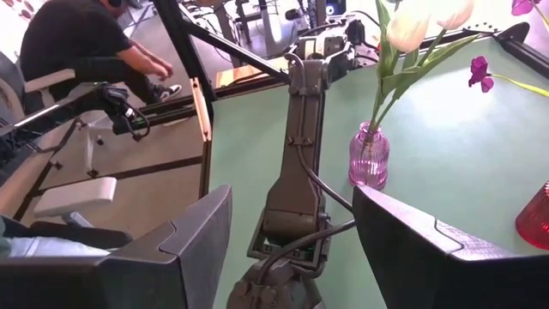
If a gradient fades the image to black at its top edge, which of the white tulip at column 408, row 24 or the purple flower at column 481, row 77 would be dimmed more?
the white tulip
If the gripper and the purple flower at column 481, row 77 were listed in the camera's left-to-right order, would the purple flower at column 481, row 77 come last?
yes
